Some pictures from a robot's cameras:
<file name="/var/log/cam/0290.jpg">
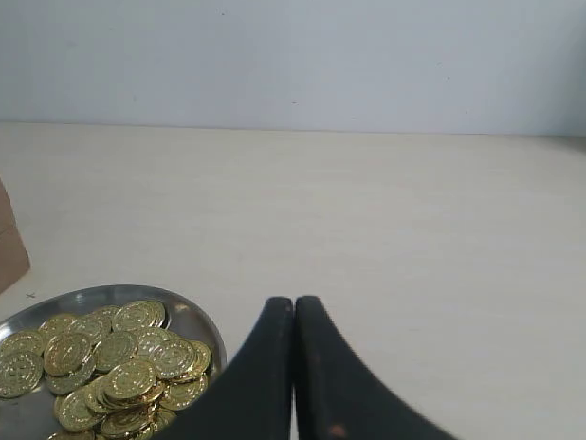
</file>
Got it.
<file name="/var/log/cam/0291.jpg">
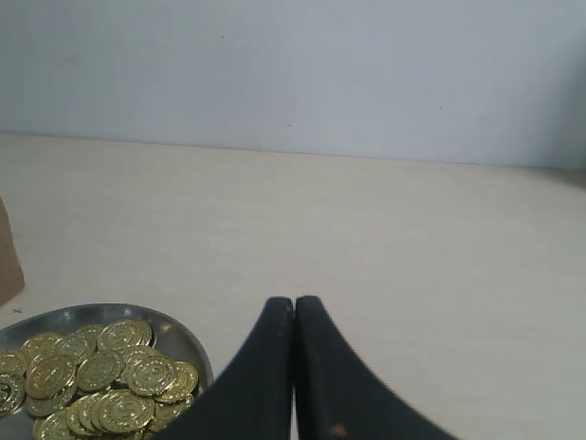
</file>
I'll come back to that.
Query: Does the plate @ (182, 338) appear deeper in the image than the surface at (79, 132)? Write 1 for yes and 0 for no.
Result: 0
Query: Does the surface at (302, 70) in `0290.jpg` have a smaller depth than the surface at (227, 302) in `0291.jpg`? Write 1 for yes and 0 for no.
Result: 0
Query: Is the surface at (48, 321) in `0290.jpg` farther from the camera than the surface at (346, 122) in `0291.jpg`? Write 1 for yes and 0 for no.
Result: 0
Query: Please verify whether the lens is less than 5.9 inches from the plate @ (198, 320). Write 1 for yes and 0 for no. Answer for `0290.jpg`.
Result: 0
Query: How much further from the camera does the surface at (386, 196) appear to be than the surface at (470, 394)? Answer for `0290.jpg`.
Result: 8.3 inches
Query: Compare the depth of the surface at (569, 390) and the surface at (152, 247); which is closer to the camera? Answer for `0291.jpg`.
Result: the surface at (569, 390)
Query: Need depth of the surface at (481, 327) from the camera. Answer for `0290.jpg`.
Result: 14.7 inches
